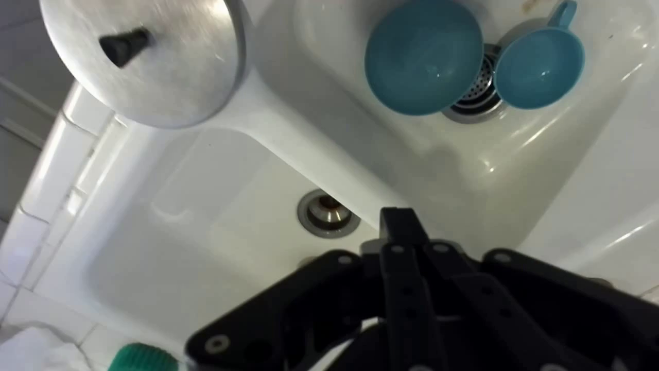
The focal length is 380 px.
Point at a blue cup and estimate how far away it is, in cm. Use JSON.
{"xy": [540, 70], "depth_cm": 47.6}
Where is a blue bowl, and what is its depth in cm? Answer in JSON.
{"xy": [422, 61], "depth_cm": 48.0}
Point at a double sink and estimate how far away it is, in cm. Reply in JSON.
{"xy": [309, 154], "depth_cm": 40.3}
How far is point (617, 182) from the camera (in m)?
0.440
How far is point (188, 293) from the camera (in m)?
0.635
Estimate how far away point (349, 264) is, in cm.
11.8
